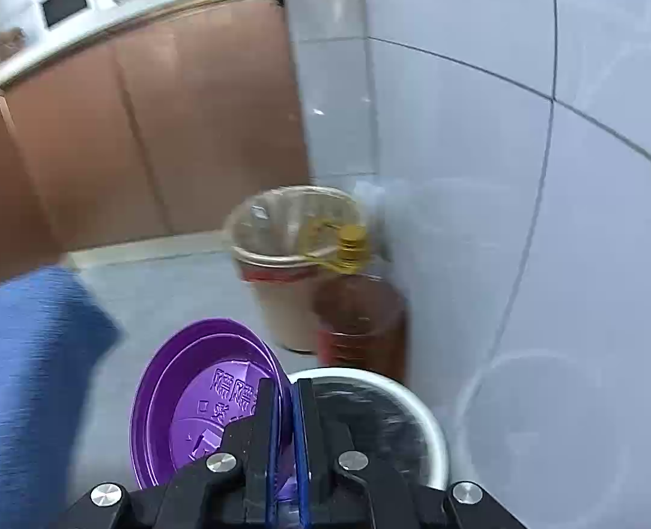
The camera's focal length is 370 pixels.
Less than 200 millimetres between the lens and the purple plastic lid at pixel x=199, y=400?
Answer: Yes.
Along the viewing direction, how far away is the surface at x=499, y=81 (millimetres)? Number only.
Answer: 190
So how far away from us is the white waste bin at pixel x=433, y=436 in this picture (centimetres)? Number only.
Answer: 35.2
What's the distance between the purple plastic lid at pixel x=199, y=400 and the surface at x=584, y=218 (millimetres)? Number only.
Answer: 187
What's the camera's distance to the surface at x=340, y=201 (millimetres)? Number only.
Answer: 775
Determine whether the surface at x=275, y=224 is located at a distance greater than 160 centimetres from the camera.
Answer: No.
